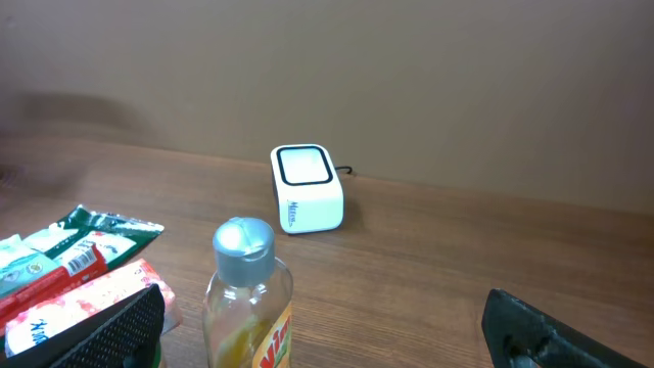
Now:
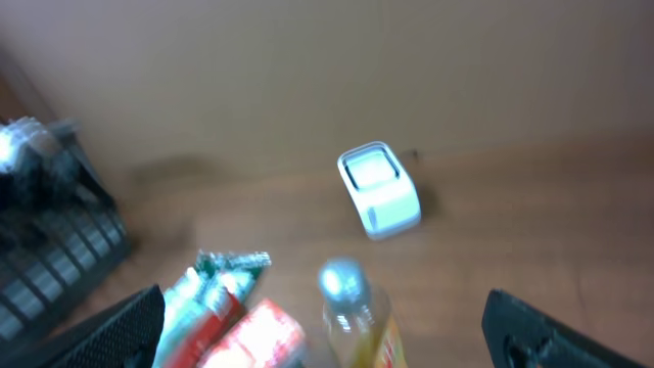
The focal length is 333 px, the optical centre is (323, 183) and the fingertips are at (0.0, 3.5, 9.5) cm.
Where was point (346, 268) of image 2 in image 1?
[255, 226]
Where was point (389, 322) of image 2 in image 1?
[286, 312]
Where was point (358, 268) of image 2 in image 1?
[269, 231]
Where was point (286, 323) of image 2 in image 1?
[156, 282]
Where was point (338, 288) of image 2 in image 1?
[238, 244]
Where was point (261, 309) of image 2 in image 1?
[128, 265]
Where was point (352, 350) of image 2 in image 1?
[231, 334]
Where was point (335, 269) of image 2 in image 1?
[240, 223]
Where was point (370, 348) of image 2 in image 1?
[253, 337]
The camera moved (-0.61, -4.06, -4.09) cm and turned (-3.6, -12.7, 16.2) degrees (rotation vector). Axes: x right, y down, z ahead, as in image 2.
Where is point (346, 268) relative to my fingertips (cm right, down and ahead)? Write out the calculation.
Match in image 1: (255, 226)
Lens distortion: small
Without the rotation = (255, 226) rotated by (3.6, 12.7, -16.2) degrees = (340, 211)
Parallax in y = 211 - 268 = -57 px
Pixels from centre = 211 - 183 = 28 px
Depth = (focal length * move down - pixels from centre * move ahead) / parallax = (333 * (-4.06) - 28 * (-4.09)) / (-57) = (-1351.98 - (-114.52)) / (-57) = -1237.46 / (-57) = 21.7 cm
Right of the camera = (x - centre x) * depth / focal length = (346 - 323) * 21.7 / 333 = 1.5 cm
Down from the camera = (y - centre y) * depth / focal length = (268 - 183) * 21.7 / 333 = 5.5 cm
From the fingertips = (right, down, depth) - fingertips = (1.5, 5.5, 21.7) - (0.0, 3.5, 9.5) = (1.5, 2.0, 12.2) cm
Is that point where the fingertips would close? no
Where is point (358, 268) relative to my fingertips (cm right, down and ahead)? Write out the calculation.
Match in image 1: (269, 231)
Lens distortion: small
Without the rotation = (269, 231) rotated by (3.6, 12.7, -16.2) degrees = (355, 212)
Parallax in y = 212 - 268 = -56 px
Pixels from centre = 212 - 183 = 29 px
Depth = (focal length * move down - pixels from centre * move ahead) / parallax = (333 * (-4.06) - 29 * (-4.09)) / (-56) = (-1351.98 - (-118.61)) / (-56) = -1233.37 / (-56) = 22.0 cm
Right of the camera = (x - centre x) * depth / focal length = (358 - 323) * 22.0 / 333 = 2.3 cm
Down from the camera = (y - centre y) * depth / focal length = (268 - 183) * 22.0 / 333 = 5.6 cm
From the fingertips = (right, down, depth) - fingertips = (2.3, 5.6, 22.0) - (0.0, 3.5, 9.5) = (2.3, 2.1, 12.5) cm
Is that point where the fingertips would close? no
